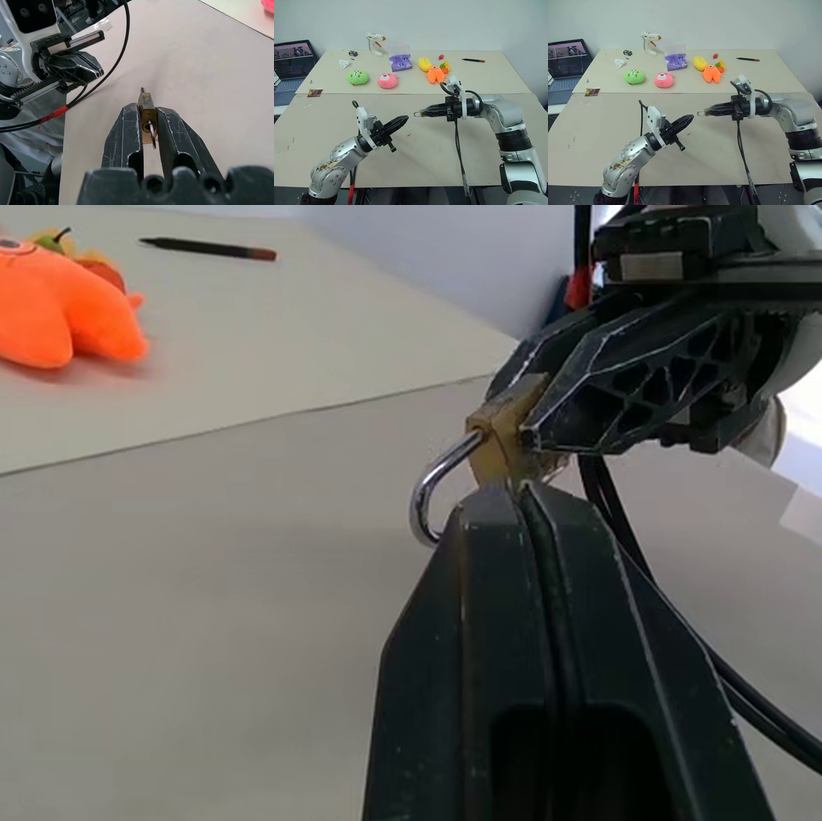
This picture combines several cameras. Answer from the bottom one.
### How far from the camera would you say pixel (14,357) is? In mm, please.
373 millimetres.

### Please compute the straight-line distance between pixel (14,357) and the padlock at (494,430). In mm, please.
About 333 millimetres apart.

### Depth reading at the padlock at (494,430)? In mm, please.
Its depth is about 133 millimetres.

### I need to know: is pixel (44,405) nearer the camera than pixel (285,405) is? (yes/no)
Yes

